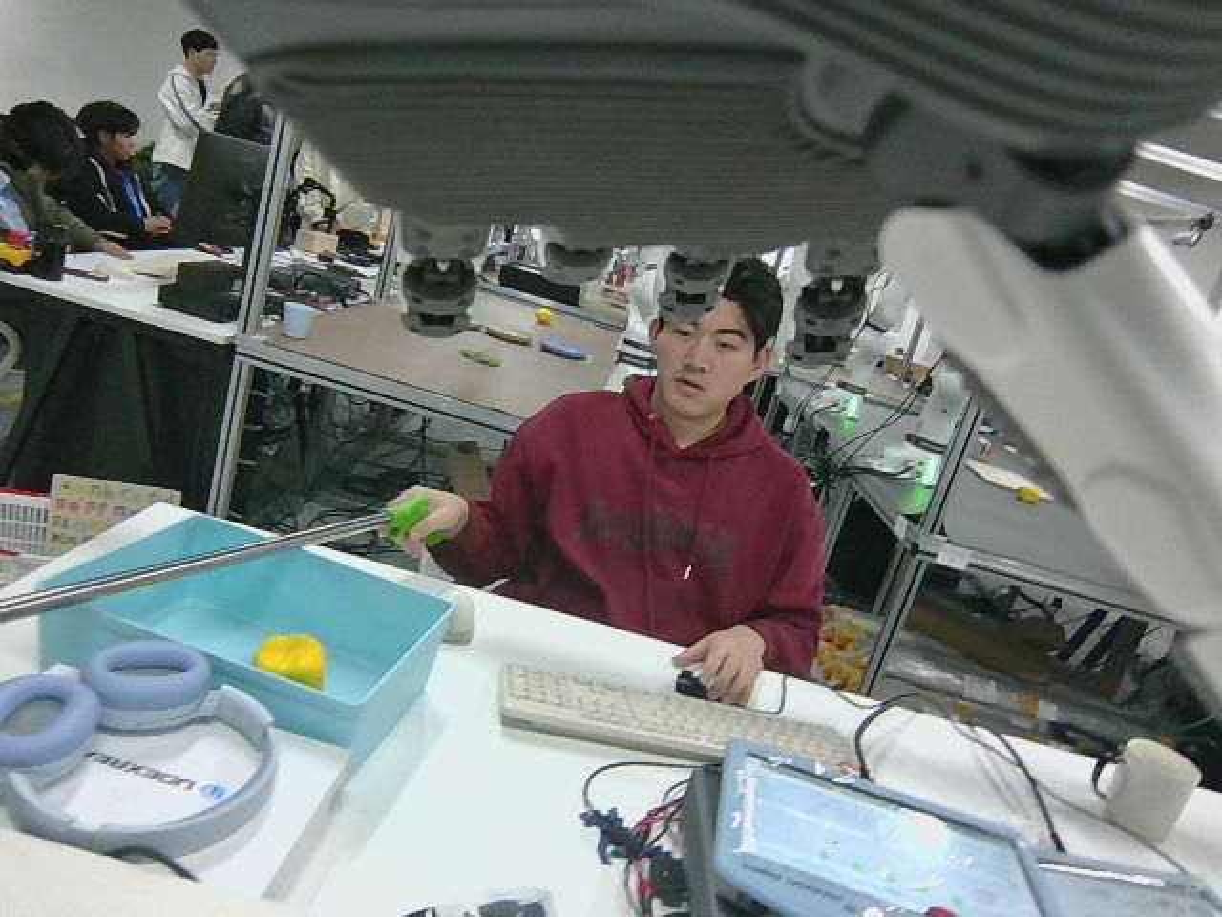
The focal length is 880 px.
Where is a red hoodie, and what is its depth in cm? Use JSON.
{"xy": [728, 553], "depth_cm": 139.4}
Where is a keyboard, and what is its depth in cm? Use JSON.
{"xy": [541, 702], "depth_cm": 97.7}
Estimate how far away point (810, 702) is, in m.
1.209
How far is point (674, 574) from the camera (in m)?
1.394
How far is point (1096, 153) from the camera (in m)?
0.070
